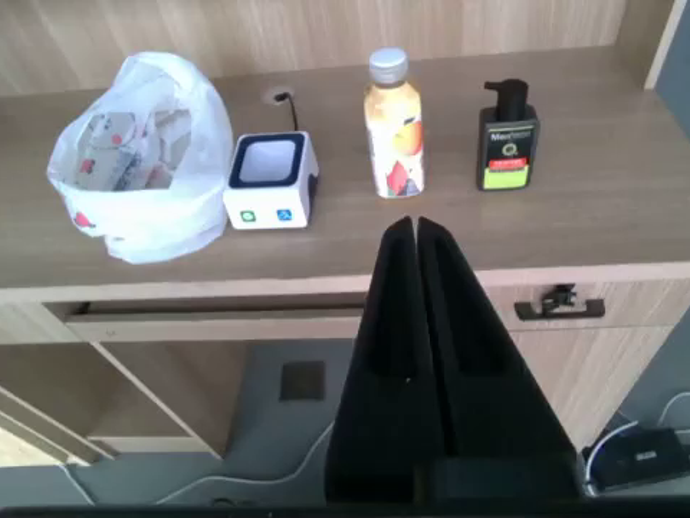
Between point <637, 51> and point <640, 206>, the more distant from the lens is point <637, 51>.
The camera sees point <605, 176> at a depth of 57 cm.
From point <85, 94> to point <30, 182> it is 24 cm.
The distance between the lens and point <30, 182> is 71 cm.
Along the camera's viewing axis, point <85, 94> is 86 cm out.
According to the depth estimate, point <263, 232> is 59 cm from the camera.
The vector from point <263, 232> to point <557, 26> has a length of 62 cm.
